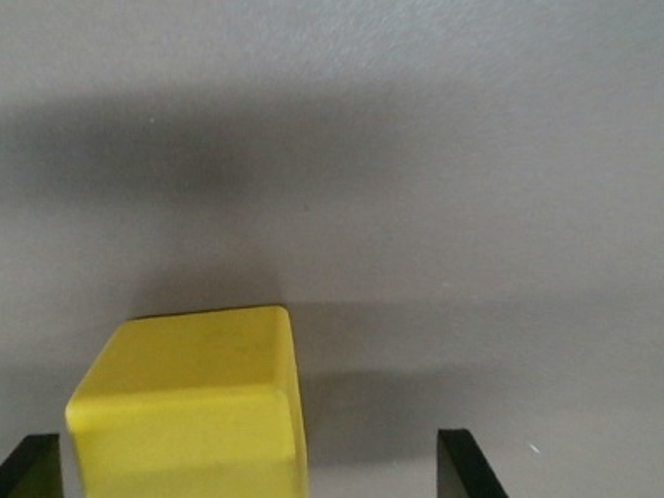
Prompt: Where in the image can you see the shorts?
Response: I can't find the shorts in this picture.

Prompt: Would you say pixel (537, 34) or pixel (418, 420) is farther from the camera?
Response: pixel (418, 420)

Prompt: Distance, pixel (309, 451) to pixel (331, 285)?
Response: about 2.1 in

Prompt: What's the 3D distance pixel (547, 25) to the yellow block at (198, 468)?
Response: about 5.5 in

